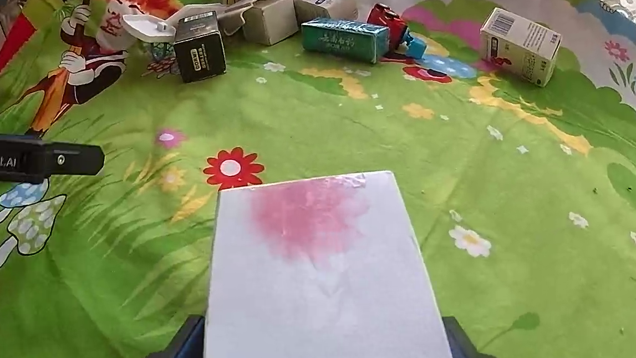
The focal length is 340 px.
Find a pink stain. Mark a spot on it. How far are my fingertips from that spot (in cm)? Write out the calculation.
Where the fingertips would meet: pixel (325, 320), depth: about 12.9 cm
Pink stain: pixel (309, 218), depth: about 11.4 cm
Forward = object depth - fingertip depth = 11.4 - 12.9 = -1.5 cm
Right of the fingertips: about -0.5 cm
Down from the fingertips: about -3.9 cm
Total distance = sqrt(forward^2 + right^2 + down^2) = sqrt((-1.5)^2 + (-0.5)^2 + (-3.9)^2) = 4.2 cm
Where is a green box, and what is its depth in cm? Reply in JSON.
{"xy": [355, 40], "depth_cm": 24.7}
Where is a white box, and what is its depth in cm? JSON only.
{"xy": [327, 343], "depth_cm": 8.7}
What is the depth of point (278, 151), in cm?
18.8
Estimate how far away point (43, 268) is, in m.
0.14
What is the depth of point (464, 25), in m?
0.28
